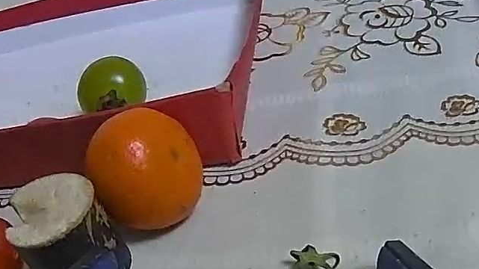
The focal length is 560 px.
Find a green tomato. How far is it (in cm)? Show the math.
Pixel: (110, 81)
Edge pixels: (77, 89), (143, 76)
Size in pixels = √((143 - 77)² + (89 - 76)²) = 67 px
Actual size ≈ 3.3 cm
Depth = focal length × actual size / size in pixels = 560 × 3.3 / 67 = 27.6 cm
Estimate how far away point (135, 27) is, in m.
0.384
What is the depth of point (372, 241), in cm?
17.4
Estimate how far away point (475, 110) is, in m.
0.222
